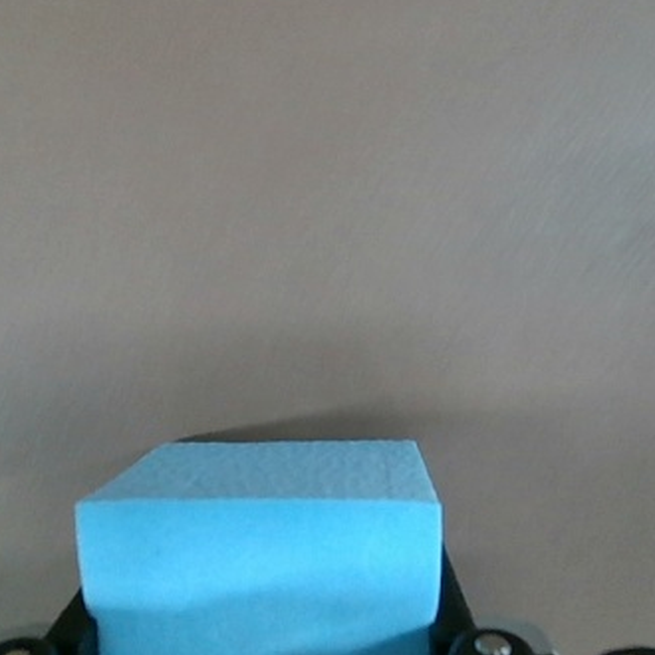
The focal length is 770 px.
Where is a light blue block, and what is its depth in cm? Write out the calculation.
Pixel: (262, 578)
Opposite edges: (88, 604), (435, 604)
Apparent size = 435 - 88 = 347 px
Real size: about 5.7 cm
Depth = focal length * real size / apparent size = 770 * 5.7 / 347 = 12.6 cm
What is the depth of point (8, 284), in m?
0.187
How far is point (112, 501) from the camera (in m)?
0.122
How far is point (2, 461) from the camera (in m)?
0.187
